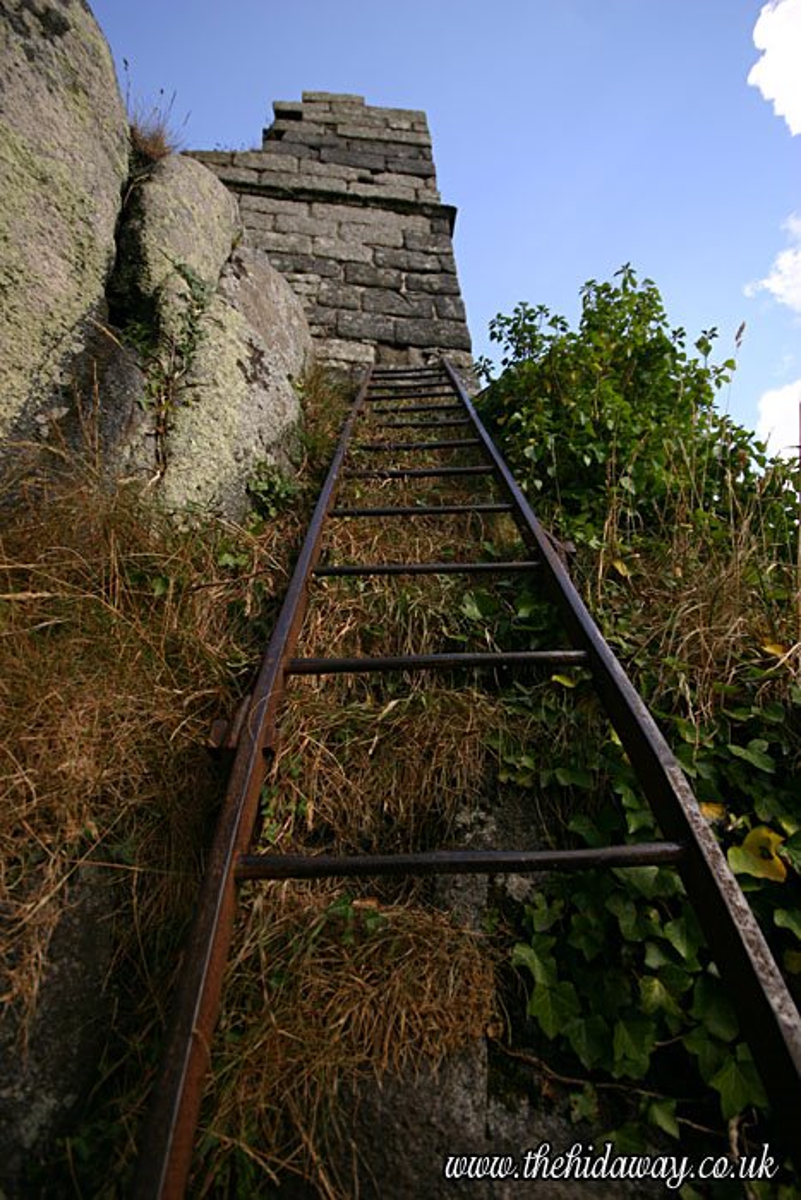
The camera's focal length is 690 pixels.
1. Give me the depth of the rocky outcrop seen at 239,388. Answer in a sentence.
In this image, the depth of the rocky outcrop seen at 239,388 is roughly 4.90 metres.
